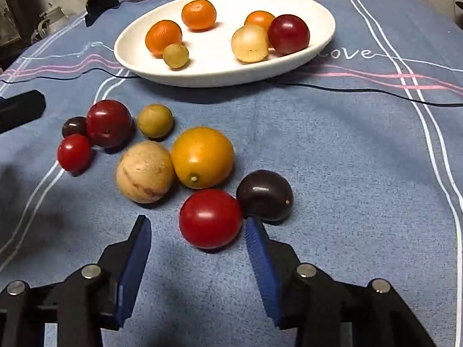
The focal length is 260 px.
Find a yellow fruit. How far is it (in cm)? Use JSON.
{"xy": [203, 155], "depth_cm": 14.3}
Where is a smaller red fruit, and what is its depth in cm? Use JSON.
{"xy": [74, 153], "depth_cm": 18.6}
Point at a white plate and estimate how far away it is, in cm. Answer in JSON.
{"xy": [219, 58], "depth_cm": 25.8}
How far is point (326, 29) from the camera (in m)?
0.221
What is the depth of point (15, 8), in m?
1.087
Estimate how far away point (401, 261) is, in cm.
10.0
